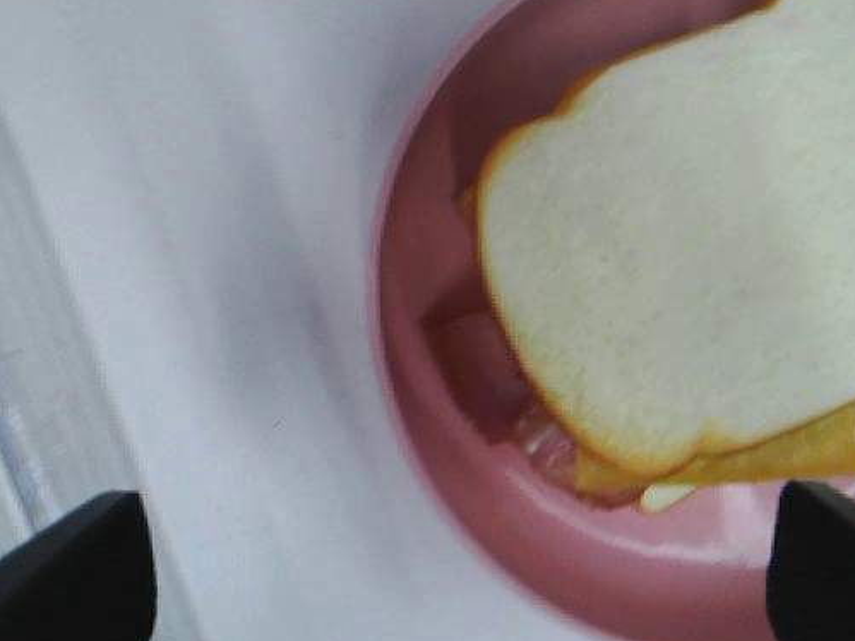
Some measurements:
(1) Ignoring left-right and up-down, how far ahead of the fingers along the gripper's pointing direction is the plate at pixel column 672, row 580? Roughly is fine.
Solution: Looks like 5 in.
(2) What's the left-right separation from the fingertips to the plate? Roughly is fine.
Solution: Best guess: 3 in to the right.
